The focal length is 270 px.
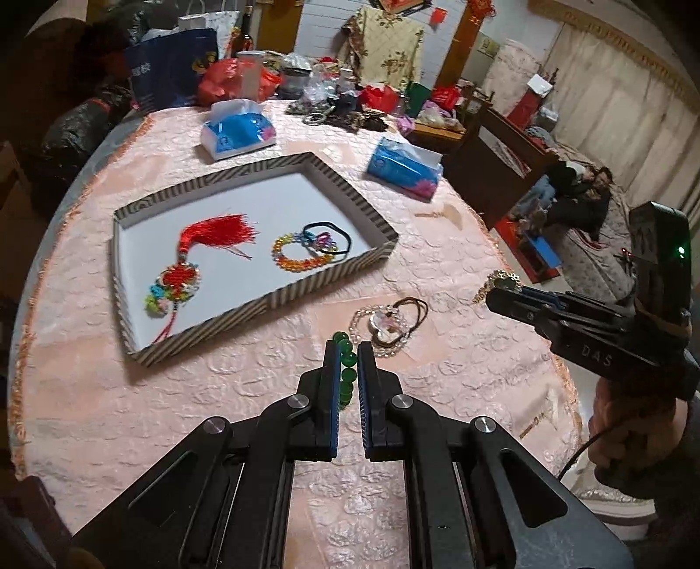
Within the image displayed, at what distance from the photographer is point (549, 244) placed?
1.852 meters

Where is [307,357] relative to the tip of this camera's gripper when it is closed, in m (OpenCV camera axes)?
(-0.038, 0.035, 0.127)

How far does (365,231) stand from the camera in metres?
0.371

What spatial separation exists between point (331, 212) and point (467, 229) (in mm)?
251

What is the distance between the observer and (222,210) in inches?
13.41

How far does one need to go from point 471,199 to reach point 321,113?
639mm

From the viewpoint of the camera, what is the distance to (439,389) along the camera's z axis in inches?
10.44

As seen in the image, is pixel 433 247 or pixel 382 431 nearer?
pixel 382 431

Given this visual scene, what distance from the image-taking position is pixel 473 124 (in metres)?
0.857

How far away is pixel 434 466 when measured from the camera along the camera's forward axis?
0.175ft

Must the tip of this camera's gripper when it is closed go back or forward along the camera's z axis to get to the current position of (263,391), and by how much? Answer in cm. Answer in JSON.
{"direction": "forward", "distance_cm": 9.7}

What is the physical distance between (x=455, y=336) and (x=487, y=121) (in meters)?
0.946

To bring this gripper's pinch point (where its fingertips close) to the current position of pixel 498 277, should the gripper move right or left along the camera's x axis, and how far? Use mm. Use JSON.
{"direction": "right", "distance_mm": 125}

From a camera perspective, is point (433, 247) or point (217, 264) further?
point (433, 247)

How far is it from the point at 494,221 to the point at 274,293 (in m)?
0.858

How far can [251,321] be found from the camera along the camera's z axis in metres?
0.265

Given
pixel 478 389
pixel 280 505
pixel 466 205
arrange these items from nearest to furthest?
pixel 280 505, pixel 478 389, pixel 466 205

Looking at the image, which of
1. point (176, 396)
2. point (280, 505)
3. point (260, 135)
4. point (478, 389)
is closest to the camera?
point (280, 505)

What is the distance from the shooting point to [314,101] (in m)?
0.581

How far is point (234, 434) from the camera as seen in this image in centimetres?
6.5

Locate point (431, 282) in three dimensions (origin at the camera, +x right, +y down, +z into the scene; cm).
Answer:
(11.4, -0.6, 35.2)

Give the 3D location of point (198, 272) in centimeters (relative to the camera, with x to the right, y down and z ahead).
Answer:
(-17.1, -1.7, 28.0)

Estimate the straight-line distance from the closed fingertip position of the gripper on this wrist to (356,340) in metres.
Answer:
0.150

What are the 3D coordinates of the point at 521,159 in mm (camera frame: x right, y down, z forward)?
(595, -430, 698)

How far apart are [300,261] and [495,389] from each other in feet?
0.939

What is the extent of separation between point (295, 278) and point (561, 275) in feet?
8.318

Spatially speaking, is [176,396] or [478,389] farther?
[478,389]
